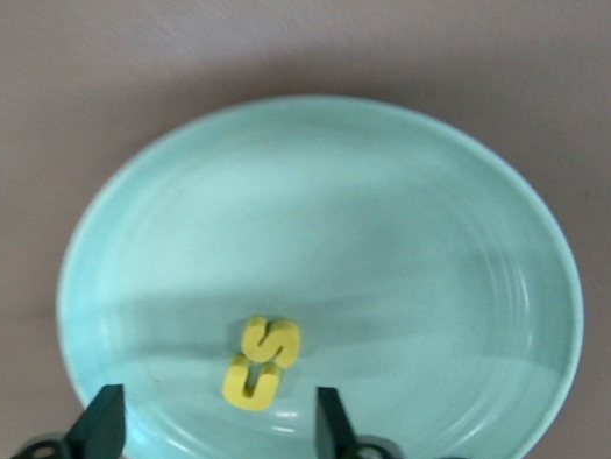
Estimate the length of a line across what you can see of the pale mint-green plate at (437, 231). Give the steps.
True span ≈ 19.1 cm
Edge pixels: (63, 357), (569, 248)
Span in pixels = √((569 - 63)² + (357 - 248)²) = 518 px
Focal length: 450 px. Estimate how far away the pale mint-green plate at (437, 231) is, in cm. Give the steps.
Depth = focal length · true span / span in pixels = 450 · 19.1 / 518 = 16.6 cm
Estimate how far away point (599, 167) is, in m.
0.160
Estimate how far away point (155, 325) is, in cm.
20.1
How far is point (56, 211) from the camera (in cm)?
19.0
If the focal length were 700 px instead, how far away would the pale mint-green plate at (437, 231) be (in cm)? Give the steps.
Depth = focal length · true span / span in pixels = 700 · 19.1 / 518 = 25.8 cm
